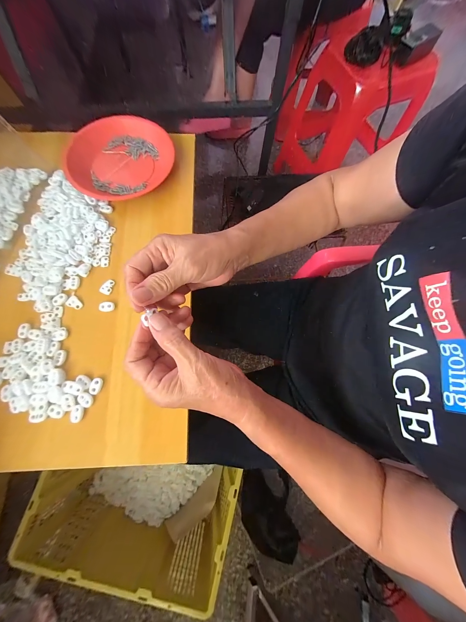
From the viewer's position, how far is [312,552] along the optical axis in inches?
26.44

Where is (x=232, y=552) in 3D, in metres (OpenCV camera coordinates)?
(-0.001, 0.775, 0.669)

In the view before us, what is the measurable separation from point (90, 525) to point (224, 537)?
384 millimetres

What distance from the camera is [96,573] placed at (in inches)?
18.61

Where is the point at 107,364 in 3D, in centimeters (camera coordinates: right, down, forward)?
(-18.9, 8.0, 31.3)

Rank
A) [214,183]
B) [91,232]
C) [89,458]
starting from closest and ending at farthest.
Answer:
[89,458] < [91,232] < [214,183]

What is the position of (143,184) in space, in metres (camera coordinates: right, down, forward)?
(-0.168, -0.236, 0.390)

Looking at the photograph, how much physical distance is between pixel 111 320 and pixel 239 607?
3.184ft

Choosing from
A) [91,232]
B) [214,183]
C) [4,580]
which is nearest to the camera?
[91,232]

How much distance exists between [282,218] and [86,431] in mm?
394

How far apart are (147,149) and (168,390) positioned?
1.546ft

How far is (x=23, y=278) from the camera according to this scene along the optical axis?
1.101 feet

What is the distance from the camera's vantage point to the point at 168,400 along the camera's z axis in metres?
0.185

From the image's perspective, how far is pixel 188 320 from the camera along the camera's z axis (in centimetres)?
22.4

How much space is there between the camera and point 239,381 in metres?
0.206

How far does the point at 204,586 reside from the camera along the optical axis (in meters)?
0.506

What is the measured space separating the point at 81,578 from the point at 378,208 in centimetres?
90.3

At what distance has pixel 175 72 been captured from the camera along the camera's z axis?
45.83 inches

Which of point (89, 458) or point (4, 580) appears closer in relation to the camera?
point (89, 458)

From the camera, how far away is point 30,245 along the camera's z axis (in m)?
0.349

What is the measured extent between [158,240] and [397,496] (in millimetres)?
356

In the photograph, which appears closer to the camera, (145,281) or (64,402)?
(145,281)

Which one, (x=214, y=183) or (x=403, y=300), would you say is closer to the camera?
(x=403, y=300)
